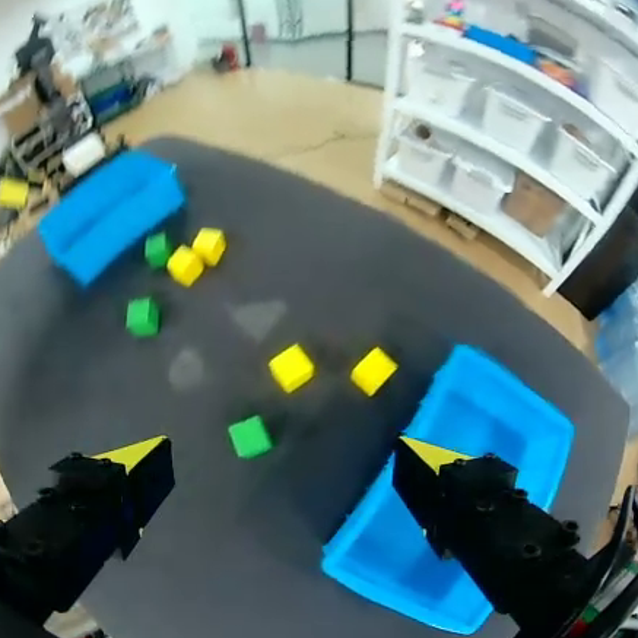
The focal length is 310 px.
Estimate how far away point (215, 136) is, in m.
1.86
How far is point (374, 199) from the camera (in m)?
1.45
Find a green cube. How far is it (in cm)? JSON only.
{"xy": [250, 438], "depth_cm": 26.0}
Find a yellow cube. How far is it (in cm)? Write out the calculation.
Location: (292, 370)
Edge pixels: (276, 379), (308, 358)
Size in pixels = sqrt((308 - 276)**2 + (379 - 358)**2) = 38 px
Physical size ~ 3.6 cm
Distance from the camera = focal length * physical size / size in pixels = 310 * 3.6 / 38 = 29.4 cm
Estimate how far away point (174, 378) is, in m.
0.32
